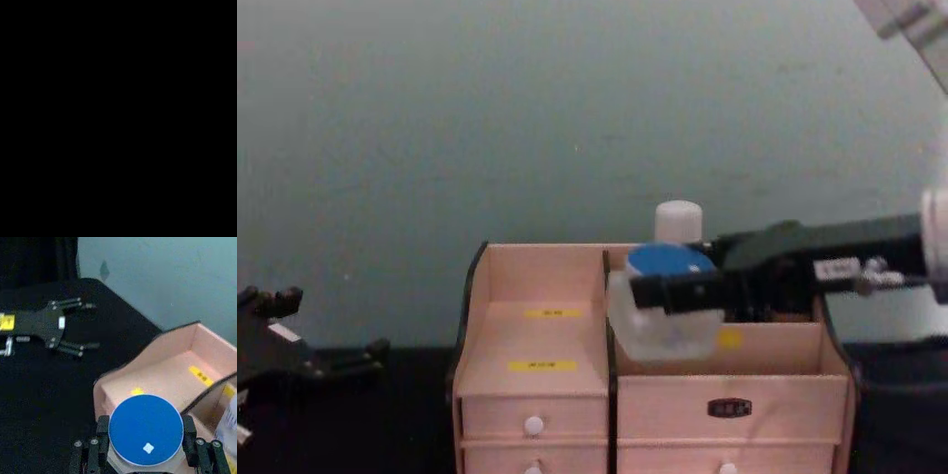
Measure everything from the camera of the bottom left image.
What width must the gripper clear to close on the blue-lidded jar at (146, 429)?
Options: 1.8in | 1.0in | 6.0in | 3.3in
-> 1.8in
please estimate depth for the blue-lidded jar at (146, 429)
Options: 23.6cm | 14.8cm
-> 14.8cm
